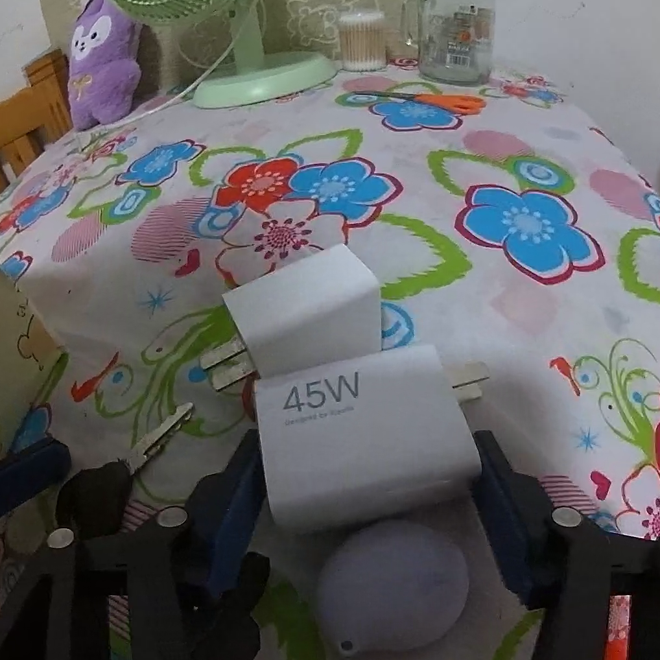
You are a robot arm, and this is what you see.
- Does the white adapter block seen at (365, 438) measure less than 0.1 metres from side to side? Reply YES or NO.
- YES
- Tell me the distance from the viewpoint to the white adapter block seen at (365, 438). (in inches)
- 4.0 inches
